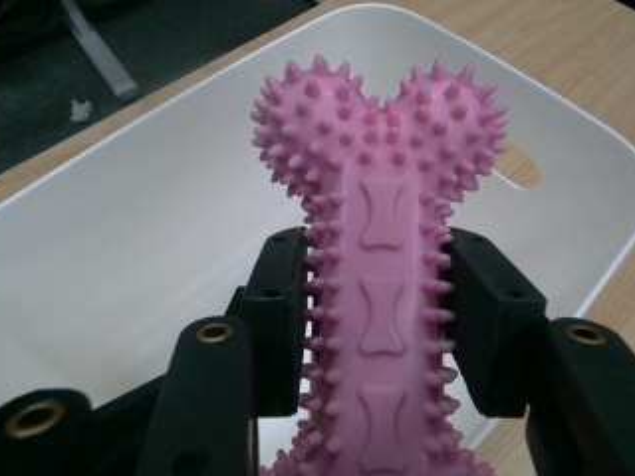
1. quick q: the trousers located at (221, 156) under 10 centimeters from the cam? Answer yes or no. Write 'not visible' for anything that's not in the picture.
not visible
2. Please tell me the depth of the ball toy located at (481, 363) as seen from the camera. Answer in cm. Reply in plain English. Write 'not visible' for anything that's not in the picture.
not visible
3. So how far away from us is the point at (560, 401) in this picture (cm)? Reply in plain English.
Relative to the camera, the point at (560, 401) sits at a depth of 6.1 centimeters.
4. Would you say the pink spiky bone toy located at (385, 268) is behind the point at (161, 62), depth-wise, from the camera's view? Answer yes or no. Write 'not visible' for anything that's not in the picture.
no
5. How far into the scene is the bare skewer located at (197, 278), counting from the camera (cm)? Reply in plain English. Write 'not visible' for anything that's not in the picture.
not visible
